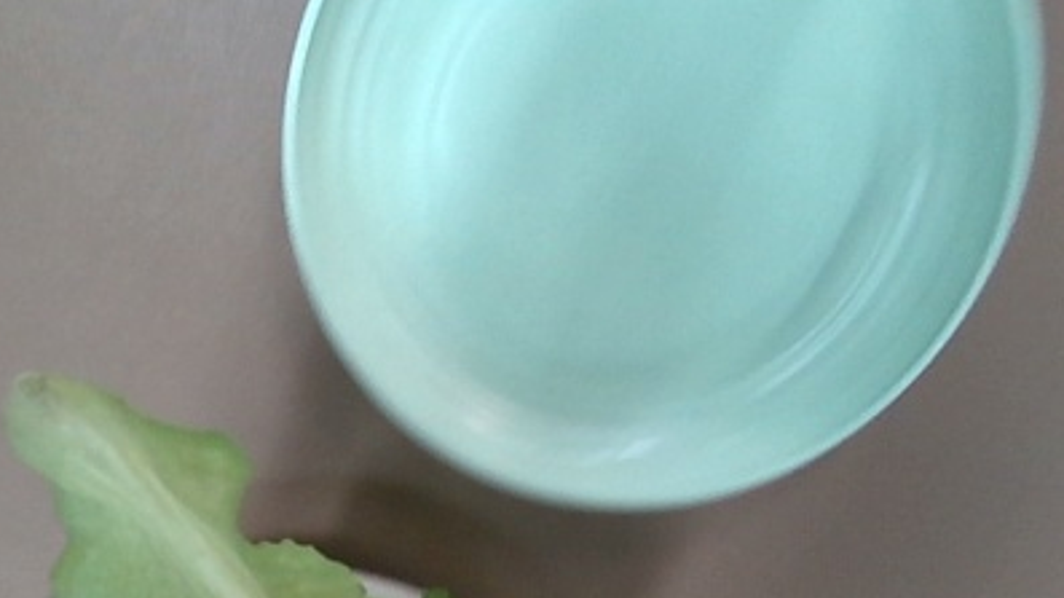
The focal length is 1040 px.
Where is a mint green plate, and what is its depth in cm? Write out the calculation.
Pixel: (663, 97)
Edges: (285, 156), (1030, 156)
Span in the image = 1030 - 285 = 745 px
True span: about 20.0 cm
Distance = focal length * true span / span in the image = 1040 * 20.0 / 745 = 27.9 cm
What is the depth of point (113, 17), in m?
0.28
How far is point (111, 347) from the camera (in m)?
0.32
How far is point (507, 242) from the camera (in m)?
0.30
